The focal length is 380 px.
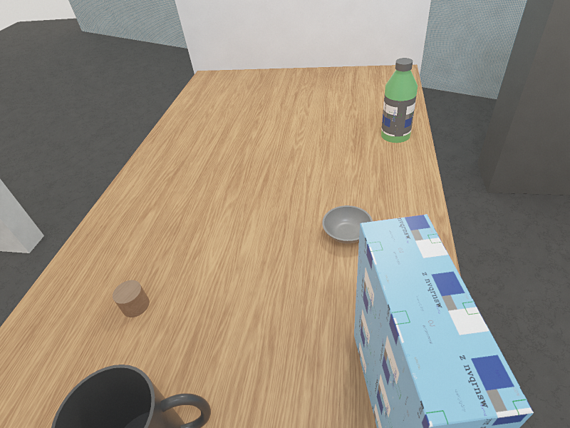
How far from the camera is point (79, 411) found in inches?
14.12

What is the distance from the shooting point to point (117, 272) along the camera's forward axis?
0.598 meters

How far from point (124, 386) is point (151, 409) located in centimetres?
7.5

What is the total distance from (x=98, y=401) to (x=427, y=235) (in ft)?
1.163

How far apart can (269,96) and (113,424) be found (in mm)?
798

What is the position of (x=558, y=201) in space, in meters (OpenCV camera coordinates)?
(1.276, -0.058, 1.774)

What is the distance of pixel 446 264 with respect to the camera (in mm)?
302

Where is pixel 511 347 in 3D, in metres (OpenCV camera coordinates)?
(0.775, 0.455, 1.301)

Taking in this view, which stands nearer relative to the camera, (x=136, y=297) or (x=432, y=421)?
(x=432, y=421)

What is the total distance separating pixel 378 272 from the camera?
0.303 metres

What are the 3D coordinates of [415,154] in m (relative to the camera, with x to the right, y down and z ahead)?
(0.255, -0.117, 0.746)

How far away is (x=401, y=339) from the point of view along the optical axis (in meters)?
0.261

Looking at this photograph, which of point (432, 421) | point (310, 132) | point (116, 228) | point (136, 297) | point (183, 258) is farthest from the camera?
point (310, 132)

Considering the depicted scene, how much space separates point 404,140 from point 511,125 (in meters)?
1.112

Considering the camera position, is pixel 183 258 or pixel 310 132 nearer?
pixel 183 258

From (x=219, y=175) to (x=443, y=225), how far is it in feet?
1.389

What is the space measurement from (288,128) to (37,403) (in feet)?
2.163

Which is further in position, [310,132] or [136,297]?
[310,132]

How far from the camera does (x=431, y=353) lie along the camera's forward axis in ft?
0.825

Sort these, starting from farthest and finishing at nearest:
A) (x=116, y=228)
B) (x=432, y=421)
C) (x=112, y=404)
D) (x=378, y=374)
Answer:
1. (x=116, y=228)
2. (x=112, y=404)
3. (x=378, y=374)
4. (x=432, y=421)

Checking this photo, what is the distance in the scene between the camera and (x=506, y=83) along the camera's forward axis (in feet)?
5.462

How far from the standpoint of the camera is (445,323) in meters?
0.266

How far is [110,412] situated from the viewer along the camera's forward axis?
0.397 meters
